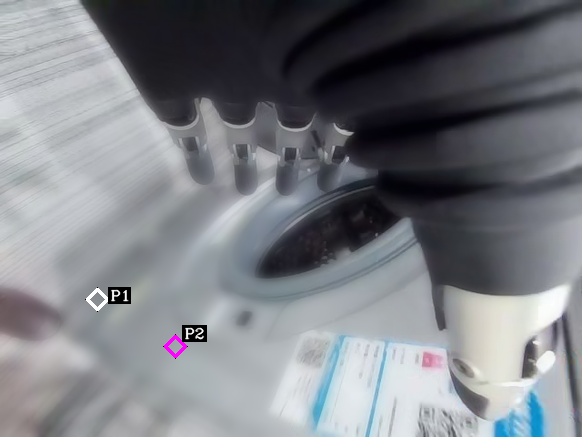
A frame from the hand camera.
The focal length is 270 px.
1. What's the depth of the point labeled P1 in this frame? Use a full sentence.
The camera's distance to the point labeled P1 comes out to 525 millimetres.
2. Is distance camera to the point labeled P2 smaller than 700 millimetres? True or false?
true
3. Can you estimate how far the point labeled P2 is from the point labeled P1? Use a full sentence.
The real-world distance between the point labeled P1 and the point labeled P2 is approximately 320 millimetres.
